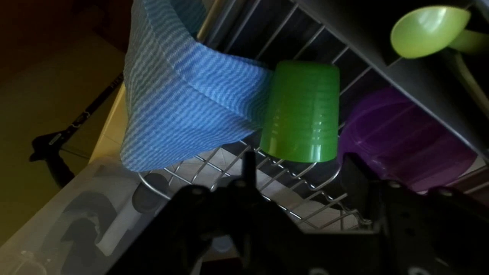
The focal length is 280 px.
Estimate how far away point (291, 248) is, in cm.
7.7
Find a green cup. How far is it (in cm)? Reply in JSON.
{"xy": [301, 113], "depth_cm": 21.8}
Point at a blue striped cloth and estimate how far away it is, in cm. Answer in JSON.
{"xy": [199, 87], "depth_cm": 23.8}
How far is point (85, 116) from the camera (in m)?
0.810
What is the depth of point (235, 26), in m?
0.273
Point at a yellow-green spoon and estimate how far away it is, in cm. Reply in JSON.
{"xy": [429, 32], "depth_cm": 14.2}
